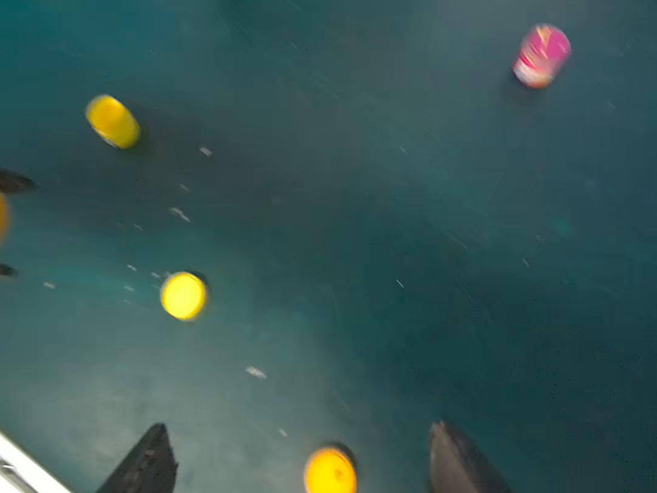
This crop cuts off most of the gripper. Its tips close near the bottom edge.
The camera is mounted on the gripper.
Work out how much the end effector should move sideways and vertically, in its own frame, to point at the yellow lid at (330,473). right 2.4 cm, then down 18.2 cm
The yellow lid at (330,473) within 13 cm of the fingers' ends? no
